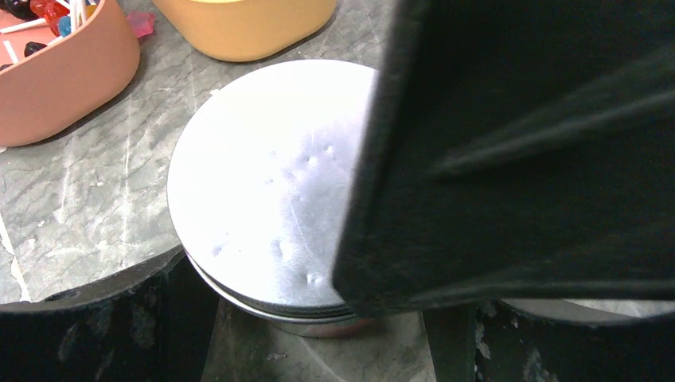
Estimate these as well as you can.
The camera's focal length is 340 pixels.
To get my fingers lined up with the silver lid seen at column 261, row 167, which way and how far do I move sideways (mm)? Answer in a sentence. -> With respect to the gripper tips, the lateral displacement of the silver lid seen at column 261, row 167 is 14 mm left.
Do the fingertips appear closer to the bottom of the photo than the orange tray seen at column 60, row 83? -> Yes.
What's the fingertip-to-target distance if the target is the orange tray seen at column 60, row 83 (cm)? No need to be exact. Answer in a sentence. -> Measured at the fingertips, my distance to the orange tray seen at column 60, row 83 is 14 cm.
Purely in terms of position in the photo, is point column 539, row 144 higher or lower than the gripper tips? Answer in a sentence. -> In the photo, point column 539, row 144 appears higher than the gripper tips.
